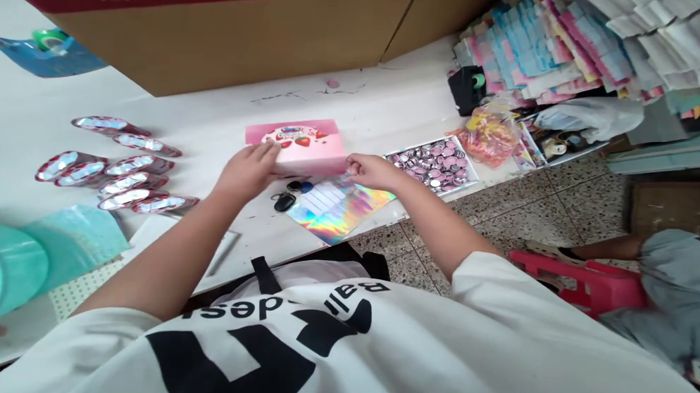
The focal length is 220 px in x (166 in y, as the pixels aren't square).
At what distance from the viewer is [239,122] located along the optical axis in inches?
20.63

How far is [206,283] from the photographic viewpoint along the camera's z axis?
497 mm

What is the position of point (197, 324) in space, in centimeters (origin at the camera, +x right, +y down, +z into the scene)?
(-12.2, 13.6, 17.9)

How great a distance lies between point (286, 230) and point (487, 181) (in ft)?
1.963

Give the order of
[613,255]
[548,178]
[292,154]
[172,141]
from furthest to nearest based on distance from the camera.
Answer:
[548,178] → [613,255] → [172,141] → [292,154]

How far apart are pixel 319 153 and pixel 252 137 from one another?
148mm

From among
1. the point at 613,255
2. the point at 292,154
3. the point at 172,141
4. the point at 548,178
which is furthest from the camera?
the point at 548,178

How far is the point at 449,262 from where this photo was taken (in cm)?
32.0

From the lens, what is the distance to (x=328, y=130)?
0.442m

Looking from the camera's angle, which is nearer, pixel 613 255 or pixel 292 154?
pixel 292 154

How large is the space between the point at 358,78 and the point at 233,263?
0.689 meters

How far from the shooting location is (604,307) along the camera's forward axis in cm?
110.3

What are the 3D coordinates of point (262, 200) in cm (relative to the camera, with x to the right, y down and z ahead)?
(-20.8, 1.2, 52.2)

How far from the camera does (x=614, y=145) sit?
1570 mm

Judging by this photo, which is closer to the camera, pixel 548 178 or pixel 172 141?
pixel 172 141

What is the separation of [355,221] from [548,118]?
63.3 centimetres

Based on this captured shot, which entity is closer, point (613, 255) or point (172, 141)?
point (172, 141)

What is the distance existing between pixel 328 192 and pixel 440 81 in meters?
0.537

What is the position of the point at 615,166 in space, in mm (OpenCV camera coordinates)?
(2040, -306, 1732)

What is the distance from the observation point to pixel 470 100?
59.1cm

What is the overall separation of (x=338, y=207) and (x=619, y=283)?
153.2cm

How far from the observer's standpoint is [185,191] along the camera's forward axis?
500mm

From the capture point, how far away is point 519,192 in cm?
154.6
